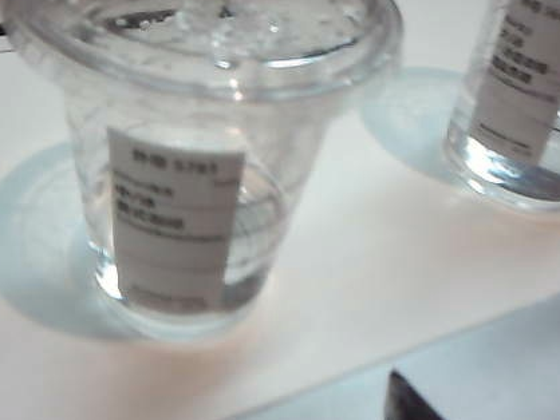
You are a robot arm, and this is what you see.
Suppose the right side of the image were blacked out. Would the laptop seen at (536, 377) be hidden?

Yes

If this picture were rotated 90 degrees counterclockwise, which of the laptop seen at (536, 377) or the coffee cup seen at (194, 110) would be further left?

The coffee cup

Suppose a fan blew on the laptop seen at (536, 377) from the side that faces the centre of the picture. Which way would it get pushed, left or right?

Right

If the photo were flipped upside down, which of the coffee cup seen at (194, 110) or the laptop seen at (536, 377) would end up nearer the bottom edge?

The coffee cup

